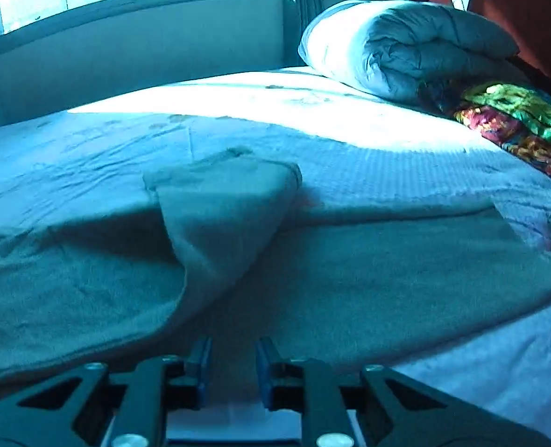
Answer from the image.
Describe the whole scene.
A dark teal piece of cloth lies on a bed with a light blue cover, with part of it folded over on itself. A puffy rolled duvet and some colourful patterned fabric sit toward the back right, and bright sunlight falls across the far part of the bed. The two black fingers of a gripper reach in from the bottom.
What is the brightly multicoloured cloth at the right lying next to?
The rolled duvet
How far does the spot at pixel (399, 224) lie from the point of view of this shot? Report lengths in inches. Format: JSON
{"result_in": 11.9}
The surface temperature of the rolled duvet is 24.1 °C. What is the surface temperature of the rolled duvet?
24.1 °C
So how far away from us is the spot at (383, 282) in this picture? Report lengths in inches. Format: JSON
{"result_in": 9.4}
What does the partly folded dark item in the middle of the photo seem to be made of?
Soft fabric
